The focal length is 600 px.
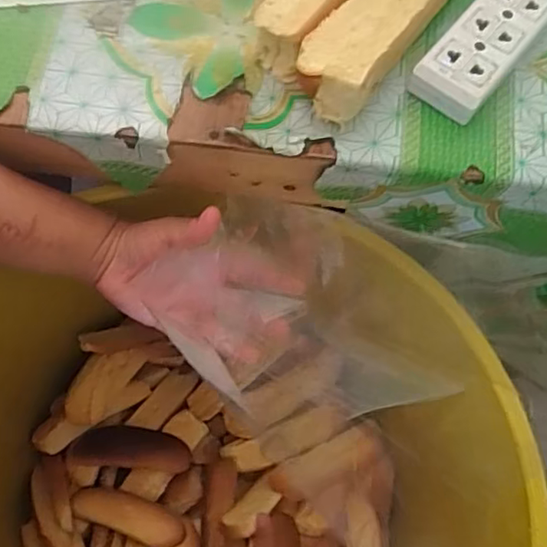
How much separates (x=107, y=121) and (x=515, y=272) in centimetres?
33.5

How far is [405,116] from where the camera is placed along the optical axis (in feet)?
1.230

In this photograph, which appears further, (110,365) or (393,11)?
(110,365)

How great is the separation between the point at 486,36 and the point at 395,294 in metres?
0.170

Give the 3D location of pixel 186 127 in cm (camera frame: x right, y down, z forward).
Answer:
(-5.3, -8.7, 35.7)

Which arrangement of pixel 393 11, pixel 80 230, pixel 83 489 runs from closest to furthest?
pixel 393 11
pixel 80 230
pixel 83 489

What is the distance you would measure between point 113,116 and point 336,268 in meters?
0.180

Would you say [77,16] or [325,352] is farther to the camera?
[325,352]

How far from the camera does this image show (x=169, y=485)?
610mm

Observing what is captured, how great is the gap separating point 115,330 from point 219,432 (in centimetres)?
16.2

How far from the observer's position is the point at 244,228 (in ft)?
1.373

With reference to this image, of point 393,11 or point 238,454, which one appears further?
point 238,454

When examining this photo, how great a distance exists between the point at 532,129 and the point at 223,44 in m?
0.198

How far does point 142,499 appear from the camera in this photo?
604 mm

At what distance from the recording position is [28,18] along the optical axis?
386mm

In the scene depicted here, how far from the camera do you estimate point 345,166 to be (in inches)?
14.29

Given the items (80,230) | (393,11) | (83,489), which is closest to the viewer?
(393,11)

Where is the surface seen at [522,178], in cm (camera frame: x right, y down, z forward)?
(14.5, -5.5, 36.2)

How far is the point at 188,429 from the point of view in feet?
2.024

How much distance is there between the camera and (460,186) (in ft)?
1.224

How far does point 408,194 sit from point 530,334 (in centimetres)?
28.0

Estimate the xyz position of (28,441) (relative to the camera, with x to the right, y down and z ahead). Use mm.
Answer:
(-262, 180, 614)

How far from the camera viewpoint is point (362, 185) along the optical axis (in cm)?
38.4
